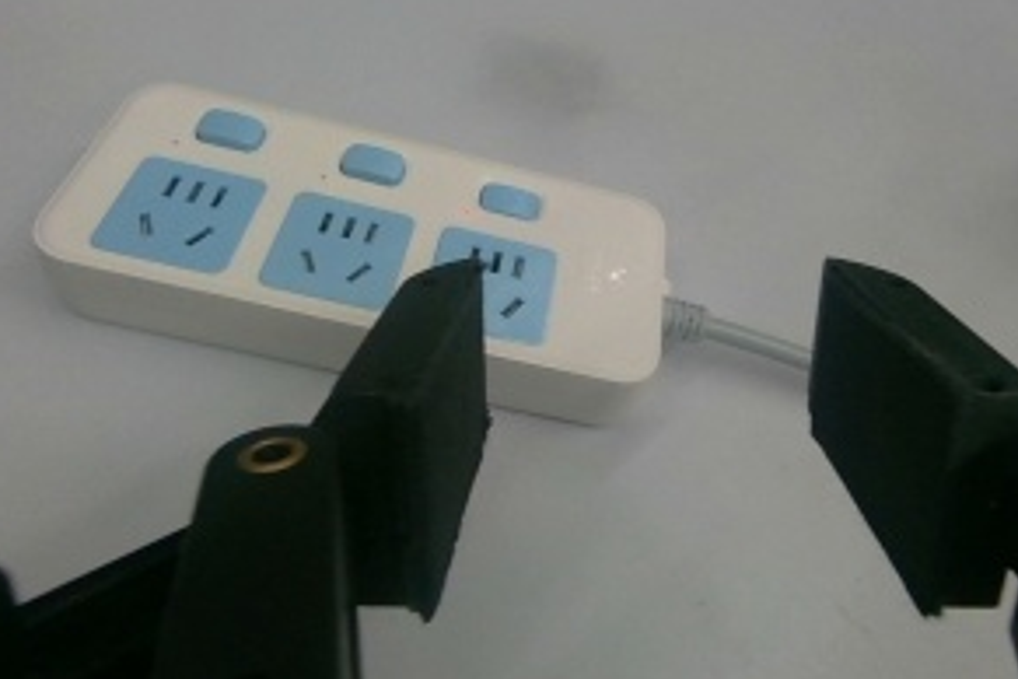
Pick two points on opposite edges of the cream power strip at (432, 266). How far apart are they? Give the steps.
Actual size ≈ 16.5 cm
Opposite edges: (66, 185), (660, 317)
Size in the image = √((660 - 66)² + (317 - 185)²) = 608 px
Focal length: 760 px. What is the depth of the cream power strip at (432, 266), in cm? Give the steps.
Depth = focal length · actual size / size in the image = 760 · 16.5 / 608 = 20.6 cm
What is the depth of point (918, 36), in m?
0.418
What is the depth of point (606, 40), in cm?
34.7
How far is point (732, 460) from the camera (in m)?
0.233
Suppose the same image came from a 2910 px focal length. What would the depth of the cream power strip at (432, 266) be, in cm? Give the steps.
Depth = focal length · actual size / size in the image = 2910 · 16.5 / 608 = 79.0 cm
